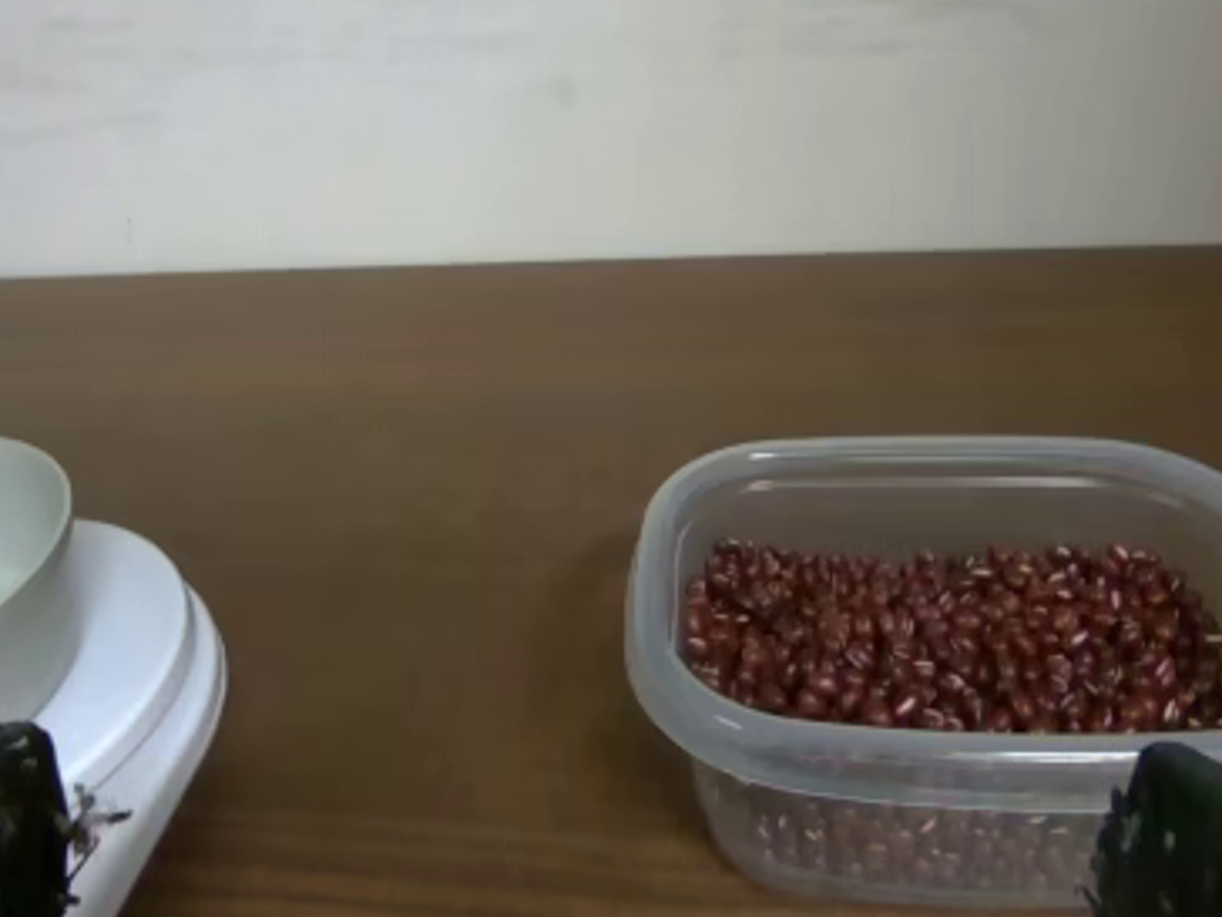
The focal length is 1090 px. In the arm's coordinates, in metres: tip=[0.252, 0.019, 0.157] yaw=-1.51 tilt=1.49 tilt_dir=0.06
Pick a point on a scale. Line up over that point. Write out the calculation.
Scale: pixel (129, 713)
Going straight down, the gripper lands: below the picture
Offset right in the picture ≈ -0.137 m
Offset up in the picture ≈ 0.146 m
Picture right, in the arm's axes = (cos(yaw), sin(yaw)) = (cos(-1.51), sin(-1.51)) = (0.061, -0.998)
Picture up, in the arm's axes = (-sin(yaw), cos(yaw)) = (0.998, 0.061)
Move = offset right · picture right + offset up · picture up = -0.137 · (0.061, -0.998) + 0.146 · (0.998, 0.061) = (0.137, 0.146) m
Goal = tip + move = (0.252, 0.019) + (0.137, 0.146) = (0.389, 0.165) m
Length of the move = √(0.137² + 0.146²) = 0.200 m
Lined up before the move (within 0.02 m)? 0.200 ≥ 0.02, so no
